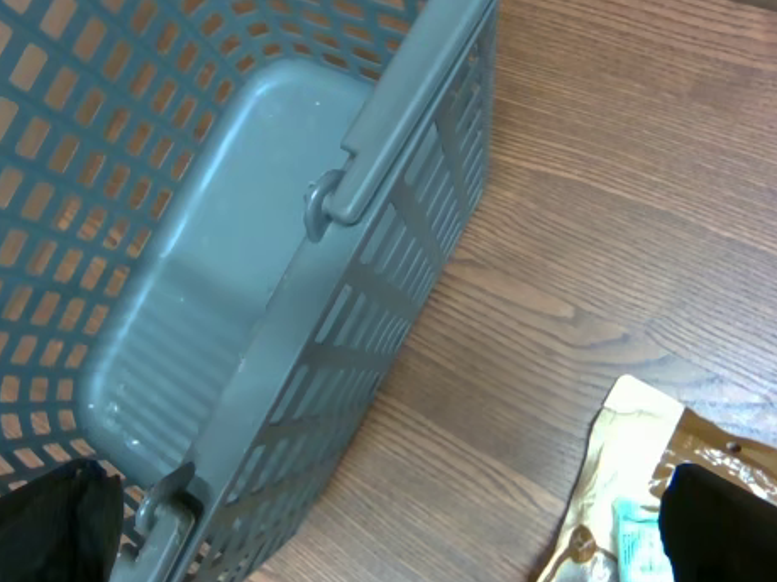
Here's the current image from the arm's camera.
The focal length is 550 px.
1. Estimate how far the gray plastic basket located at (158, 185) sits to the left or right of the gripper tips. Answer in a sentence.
Compared with the fingertips, the gray plastic basket located at (158, 185) sits off to the side by 17.6 centimeters left.
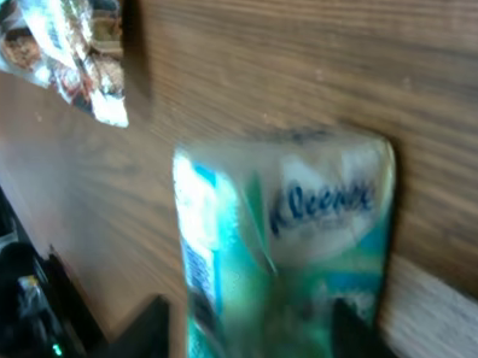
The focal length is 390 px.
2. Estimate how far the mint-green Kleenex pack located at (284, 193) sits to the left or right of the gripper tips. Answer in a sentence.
Compared with the fingertips, the mint-green Kleenex pack located at (284, 193) sits off to the side by 0.5 centimeters right.
